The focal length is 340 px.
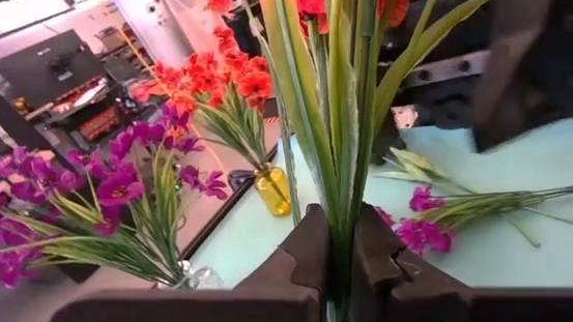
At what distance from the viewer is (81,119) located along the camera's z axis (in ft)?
9.884

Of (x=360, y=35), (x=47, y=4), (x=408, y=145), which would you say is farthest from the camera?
(x=47, y=4)

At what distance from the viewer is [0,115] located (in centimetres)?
312.3

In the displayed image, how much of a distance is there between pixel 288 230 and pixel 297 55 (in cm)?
51.6

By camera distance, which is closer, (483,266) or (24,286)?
(483,266)

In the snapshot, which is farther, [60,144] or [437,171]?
[60,144]

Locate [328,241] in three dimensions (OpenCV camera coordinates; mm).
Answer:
(10, 19, 80)

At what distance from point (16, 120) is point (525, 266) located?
154.18 inches

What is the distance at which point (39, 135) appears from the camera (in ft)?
10.301

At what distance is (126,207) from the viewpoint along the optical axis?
32.2cm

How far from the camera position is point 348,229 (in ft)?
0.287

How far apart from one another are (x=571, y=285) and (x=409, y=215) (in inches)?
7.87

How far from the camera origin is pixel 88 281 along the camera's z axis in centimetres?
244.5

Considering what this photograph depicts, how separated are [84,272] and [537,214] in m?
2.860

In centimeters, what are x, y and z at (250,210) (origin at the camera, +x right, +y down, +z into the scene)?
(-7.2, 10.1, 68.3)

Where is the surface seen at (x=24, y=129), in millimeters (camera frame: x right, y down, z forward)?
(-2367, -281, 3112)

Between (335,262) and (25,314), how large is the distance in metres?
3.187

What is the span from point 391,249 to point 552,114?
0.114 m

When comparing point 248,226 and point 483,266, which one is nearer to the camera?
point 483,266

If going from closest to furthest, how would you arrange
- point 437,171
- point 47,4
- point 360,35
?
point 360,35
point 437,171
point 47,4

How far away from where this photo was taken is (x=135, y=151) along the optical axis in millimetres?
306

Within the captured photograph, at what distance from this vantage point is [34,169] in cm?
24.2

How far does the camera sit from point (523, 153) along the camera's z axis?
47.5cm
